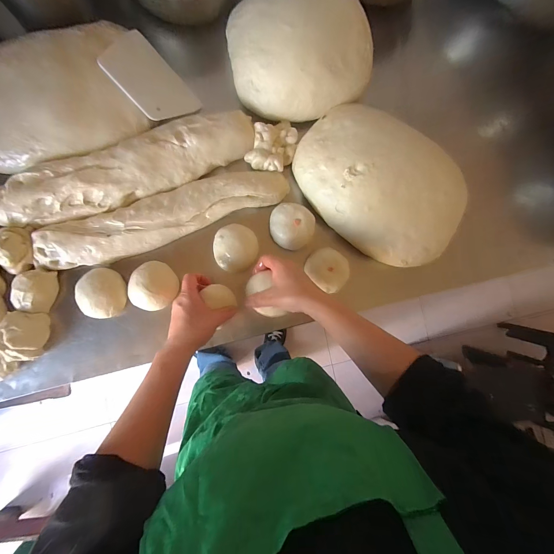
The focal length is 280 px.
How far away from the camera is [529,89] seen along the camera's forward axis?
76.0cm

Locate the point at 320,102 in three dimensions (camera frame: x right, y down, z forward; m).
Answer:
(0.076, -0.309, 0.499)

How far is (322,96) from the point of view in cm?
49.4

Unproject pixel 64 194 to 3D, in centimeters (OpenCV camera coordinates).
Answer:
(-33.2, -12.9, 43.8)

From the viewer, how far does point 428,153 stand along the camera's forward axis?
477 mm

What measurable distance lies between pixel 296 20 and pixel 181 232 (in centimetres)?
38.2

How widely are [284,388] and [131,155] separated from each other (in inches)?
18.13

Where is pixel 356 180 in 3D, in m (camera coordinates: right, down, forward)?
(0.130, -0.157, 0.459)

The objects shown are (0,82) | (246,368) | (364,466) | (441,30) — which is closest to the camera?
(364,466)

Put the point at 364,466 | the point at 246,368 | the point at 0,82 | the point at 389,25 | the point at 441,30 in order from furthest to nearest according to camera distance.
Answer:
1. the point at 246,368
2. the point at 441,30
3. the point at 389,25
4. the point at 0,82
5. the point at 364,466

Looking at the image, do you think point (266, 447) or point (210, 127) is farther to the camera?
point (210, 127)

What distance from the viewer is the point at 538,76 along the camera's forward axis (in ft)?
2.493

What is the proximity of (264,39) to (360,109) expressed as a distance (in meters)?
0.198

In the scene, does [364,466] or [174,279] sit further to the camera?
[174,279]

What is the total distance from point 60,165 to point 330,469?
0.558 m

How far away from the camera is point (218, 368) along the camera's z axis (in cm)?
77.2

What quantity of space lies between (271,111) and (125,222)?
1.038 feet

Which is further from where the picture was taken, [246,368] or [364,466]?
[246,368]

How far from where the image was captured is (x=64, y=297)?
18.96 inches

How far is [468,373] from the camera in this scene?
1326 mm

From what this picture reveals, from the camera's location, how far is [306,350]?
1337 mm

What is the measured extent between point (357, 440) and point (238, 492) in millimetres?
111

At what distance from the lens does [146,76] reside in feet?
1.554
